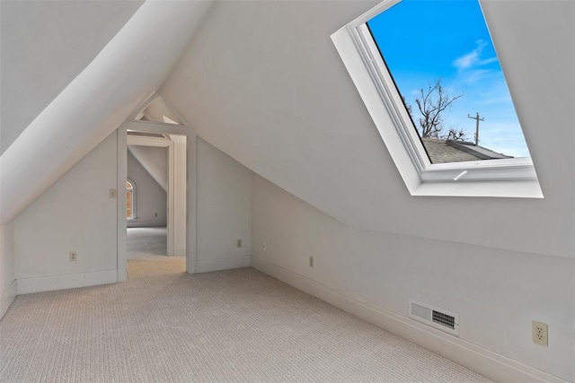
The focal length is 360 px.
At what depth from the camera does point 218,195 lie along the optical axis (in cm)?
479

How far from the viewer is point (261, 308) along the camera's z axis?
3.36 metres

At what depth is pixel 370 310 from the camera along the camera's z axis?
3.02m

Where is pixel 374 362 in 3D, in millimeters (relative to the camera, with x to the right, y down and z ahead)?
(558, 1103, 2334)

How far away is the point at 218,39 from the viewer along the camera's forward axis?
2232 mm

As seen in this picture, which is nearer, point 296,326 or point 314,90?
point 314,90

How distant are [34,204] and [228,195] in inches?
84.2

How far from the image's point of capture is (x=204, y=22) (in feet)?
7.21

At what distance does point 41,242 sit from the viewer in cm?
382

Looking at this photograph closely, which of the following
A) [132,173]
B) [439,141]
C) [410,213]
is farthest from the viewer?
[132,173]

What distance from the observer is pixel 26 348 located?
248cm

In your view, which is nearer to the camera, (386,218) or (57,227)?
(386,218)

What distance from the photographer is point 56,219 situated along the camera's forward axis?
3885 millimetres

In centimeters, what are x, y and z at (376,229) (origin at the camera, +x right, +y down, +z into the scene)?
(72, 31, 294)

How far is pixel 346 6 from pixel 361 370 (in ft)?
6.67

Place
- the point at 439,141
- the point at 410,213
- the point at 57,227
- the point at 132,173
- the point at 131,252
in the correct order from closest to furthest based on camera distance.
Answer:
the point at 439,141
the point at 410,213
the point at 57,227
the point at 131,252
the point at 132,173

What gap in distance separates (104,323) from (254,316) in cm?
121

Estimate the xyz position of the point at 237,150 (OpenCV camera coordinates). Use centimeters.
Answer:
(-49, -40, 353)

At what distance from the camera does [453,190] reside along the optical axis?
206 centimetres

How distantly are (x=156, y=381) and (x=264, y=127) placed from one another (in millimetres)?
1801

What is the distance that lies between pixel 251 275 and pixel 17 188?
2.80m

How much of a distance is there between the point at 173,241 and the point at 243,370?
3902mm

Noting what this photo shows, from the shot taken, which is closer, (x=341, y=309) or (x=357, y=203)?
(x=357, y=203)
